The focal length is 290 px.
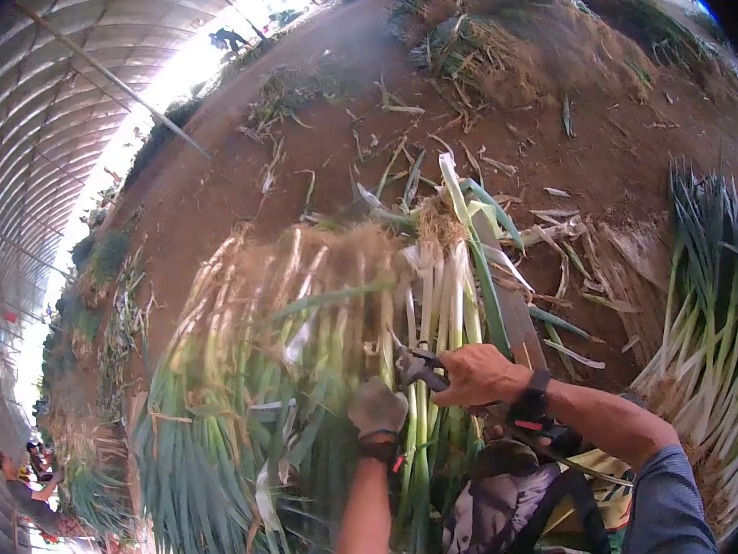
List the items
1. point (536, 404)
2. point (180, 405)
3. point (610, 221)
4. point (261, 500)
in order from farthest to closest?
point (610, 221), point (180, 405), point (261, 500), point (536, 404)

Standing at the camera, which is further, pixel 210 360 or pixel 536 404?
pixel 210 360

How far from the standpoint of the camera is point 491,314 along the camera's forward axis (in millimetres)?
525

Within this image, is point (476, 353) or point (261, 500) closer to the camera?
point (476, 353)

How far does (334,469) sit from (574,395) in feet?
1.392

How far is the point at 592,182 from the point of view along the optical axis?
76.2 centimetres

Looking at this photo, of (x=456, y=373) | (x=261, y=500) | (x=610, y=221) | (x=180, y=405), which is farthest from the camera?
(x=610, y=221)

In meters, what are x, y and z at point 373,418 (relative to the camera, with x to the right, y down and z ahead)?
(0.009, 0.234, 0.448)

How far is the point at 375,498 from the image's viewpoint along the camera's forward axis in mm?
329

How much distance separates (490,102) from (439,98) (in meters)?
0.293

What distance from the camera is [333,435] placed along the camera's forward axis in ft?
1.622

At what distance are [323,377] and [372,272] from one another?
0.860 ft

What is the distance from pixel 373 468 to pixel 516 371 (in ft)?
0.820

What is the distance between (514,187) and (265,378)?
38.06 inches

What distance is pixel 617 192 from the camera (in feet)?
2.279

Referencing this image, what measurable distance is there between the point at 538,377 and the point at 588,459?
0.478ft

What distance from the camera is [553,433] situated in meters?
0.273

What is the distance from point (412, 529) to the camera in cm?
36.5

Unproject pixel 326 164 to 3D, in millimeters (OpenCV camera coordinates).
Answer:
(-207, -565, 1397)

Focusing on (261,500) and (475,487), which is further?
(261,500)

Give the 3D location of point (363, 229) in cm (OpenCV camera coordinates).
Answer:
(-1.3, -11.9, 74.0)

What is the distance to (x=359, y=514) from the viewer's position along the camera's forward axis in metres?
0.303

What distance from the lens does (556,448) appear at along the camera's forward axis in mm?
266
